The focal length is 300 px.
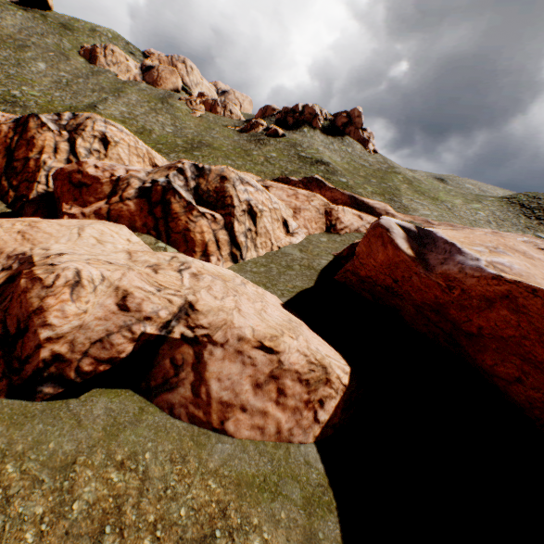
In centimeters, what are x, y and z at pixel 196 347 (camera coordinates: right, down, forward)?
(-307, 306, 1179)

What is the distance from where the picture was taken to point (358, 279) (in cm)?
2055

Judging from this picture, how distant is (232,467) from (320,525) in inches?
125

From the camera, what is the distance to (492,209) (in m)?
46.1

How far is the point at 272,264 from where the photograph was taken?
23110 mm

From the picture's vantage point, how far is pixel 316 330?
16.7m

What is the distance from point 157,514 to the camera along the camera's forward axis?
8330 mm

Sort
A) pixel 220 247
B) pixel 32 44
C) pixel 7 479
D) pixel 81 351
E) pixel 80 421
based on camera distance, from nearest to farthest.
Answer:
pixel 7 479
pixel 80 421
pixel 81 351
pixel 220 247
pixel 32 44

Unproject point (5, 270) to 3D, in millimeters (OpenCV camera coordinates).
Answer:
(-12368, -82, 13472)

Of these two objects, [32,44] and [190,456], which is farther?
[32,44]

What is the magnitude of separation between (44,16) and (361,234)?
107877mm

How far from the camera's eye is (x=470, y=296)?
519 inches

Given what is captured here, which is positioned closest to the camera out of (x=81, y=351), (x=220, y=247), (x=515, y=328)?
(x=81, y=351)

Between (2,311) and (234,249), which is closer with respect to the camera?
(2,311)

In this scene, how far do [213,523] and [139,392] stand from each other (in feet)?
17.5

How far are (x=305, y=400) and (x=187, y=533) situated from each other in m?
5.51

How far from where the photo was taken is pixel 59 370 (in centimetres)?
1050

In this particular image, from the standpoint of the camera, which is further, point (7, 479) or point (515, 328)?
point (515, 328)

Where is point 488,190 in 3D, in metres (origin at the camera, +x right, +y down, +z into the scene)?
(54.46, -20.45, 76.47)

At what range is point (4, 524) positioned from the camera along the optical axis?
7473 millimetres

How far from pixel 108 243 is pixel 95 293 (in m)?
6.36

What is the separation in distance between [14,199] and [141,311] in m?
20.6

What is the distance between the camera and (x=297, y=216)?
29.7 meters
